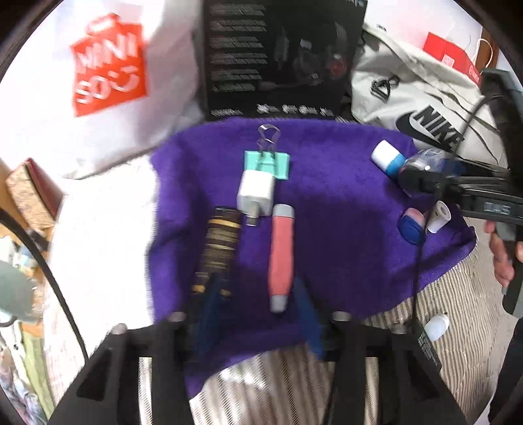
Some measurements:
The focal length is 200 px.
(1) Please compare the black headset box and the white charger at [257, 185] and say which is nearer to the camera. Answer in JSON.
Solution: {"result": "white charger"}
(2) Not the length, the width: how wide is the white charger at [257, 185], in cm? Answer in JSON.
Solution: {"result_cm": 2.8}
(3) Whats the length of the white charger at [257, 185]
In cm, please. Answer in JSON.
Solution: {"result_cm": 4.7}
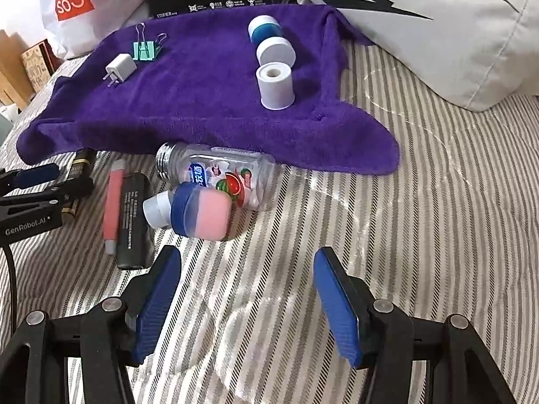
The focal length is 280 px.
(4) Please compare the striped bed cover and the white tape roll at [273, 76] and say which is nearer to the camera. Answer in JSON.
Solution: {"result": "striped bed cover"}
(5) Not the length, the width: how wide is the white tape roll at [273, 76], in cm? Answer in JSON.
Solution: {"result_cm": 2.7}
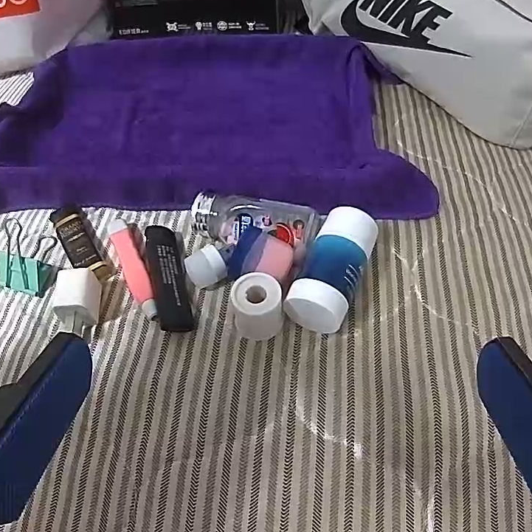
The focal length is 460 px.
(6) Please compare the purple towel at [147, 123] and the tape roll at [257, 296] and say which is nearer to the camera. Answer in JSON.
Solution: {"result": "tape roll"}
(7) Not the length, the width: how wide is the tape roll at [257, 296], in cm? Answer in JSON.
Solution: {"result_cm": 2.8}
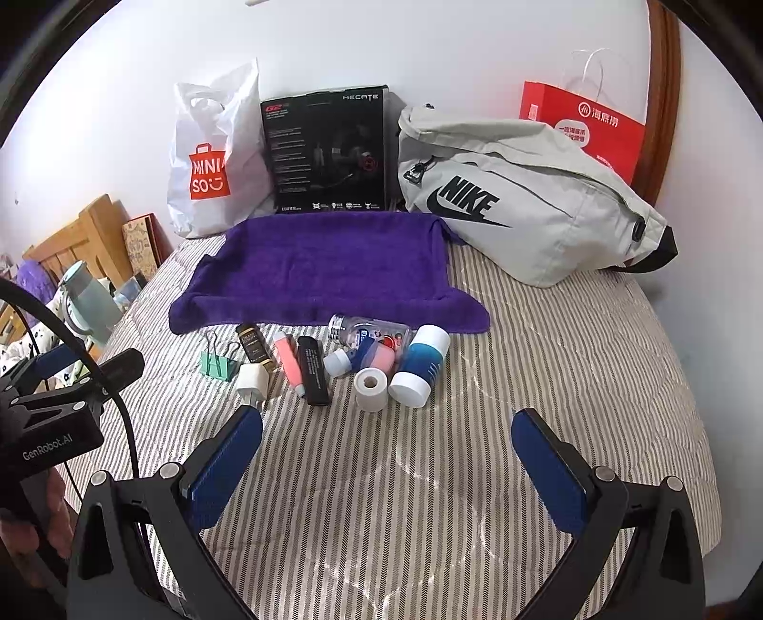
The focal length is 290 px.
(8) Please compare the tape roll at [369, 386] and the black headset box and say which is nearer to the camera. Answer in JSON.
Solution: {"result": "tape roll"}
